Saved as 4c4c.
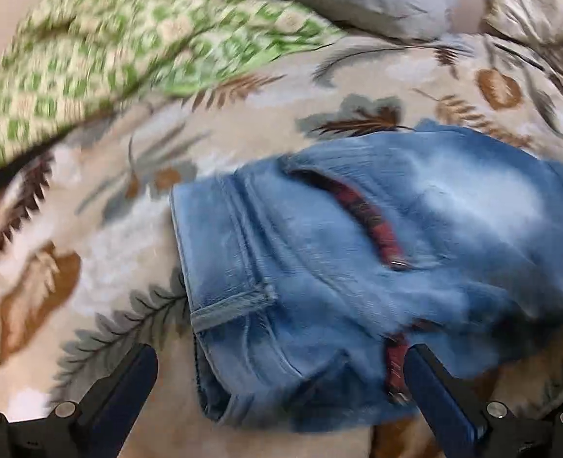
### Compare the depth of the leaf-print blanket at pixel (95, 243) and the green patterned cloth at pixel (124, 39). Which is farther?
The green patterned cloth is more distant.

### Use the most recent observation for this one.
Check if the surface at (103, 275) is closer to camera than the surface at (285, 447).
No

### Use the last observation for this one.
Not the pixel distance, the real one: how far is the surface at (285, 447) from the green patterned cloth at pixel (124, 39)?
About 51.2 centimetres, straight-line.

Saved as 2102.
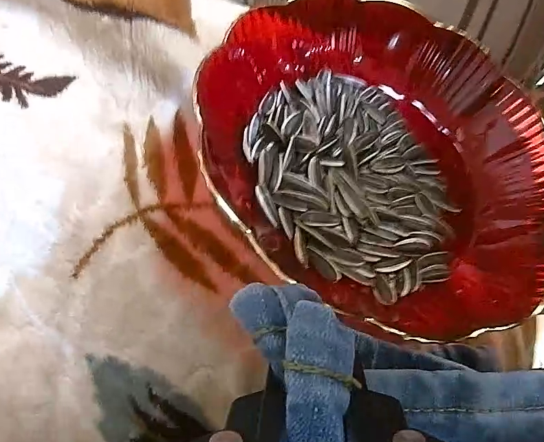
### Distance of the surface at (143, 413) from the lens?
The surface at (143, 413) sits about 15.6 centimetres away.

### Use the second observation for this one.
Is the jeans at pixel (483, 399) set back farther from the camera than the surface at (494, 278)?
No

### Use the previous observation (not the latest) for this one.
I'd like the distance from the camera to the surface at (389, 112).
About 33.9 centimetres from the camera.

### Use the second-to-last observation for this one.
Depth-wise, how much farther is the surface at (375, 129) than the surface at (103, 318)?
It's 10.4 centimetres deeper.

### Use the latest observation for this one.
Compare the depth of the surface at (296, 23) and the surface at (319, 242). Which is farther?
The surface at (296, 23) is further.

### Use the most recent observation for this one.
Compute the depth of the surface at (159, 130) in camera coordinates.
I'd say 21.3 centimetres.

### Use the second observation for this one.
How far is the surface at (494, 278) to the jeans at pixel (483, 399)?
My estimate is 9.4 centimetres.

